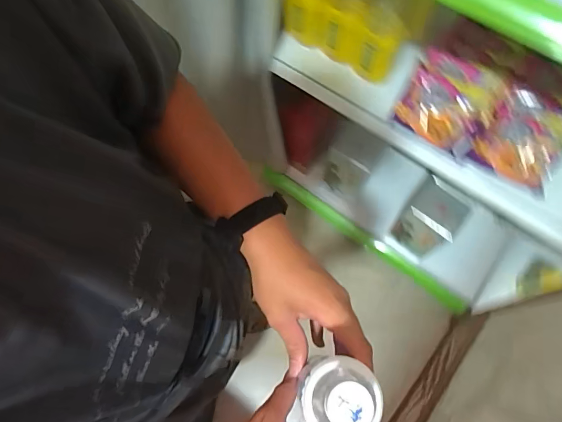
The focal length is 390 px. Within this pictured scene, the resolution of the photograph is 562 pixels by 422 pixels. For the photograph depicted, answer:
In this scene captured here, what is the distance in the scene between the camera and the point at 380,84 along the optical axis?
0.90 meters

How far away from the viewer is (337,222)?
1.47 metres

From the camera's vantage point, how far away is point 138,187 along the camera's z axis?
29.8 cm

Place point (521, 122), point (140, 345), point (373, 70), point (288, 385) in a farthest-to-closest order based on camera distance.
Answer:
point (373, 70) > point (521, 122) > point (288, 385) > point (140, 345)

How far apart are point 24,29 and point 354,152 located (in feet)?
3.40

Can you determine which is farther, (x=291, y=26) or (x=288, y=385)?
(x=291, y=26)

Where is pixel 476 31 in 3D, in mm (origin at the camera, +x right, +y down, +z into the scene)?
(398, -366, 786)

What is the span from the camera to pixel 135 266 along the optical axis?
310 mm

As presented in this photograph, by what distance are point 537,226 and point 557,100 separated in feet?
0.86

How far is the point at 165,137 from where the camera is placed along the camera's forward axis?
37.5 cm

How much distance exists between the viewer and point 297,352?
1.234 ft

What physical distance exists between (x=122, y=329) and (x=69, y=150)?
0.15 m

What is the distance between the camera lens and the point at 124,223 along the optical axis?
286mm

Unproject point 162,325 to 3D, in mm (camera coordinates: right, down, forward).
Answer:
(-108, 104, 351)

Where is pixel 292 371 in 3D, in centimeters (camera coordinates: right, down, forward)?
(1.2, 15.6, 37.6)

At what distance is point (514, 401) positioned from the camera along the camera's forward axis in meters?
0.76

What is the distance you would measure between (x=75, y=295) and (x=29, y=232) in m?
0.06

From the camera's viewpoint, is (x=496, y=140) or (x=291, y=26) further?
(x=291, y=26)

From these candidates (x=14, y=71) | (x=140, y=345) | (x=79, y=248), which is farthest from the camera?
(x=140, y=345)

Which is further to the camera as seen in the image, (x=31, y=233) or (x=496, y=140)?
(x=496, y=140)

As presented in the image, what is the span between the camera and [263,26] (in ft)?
3.04

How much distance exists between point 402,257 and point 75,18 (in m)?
1.33

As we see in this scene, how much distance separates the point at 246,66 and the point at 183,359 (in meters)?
0.76
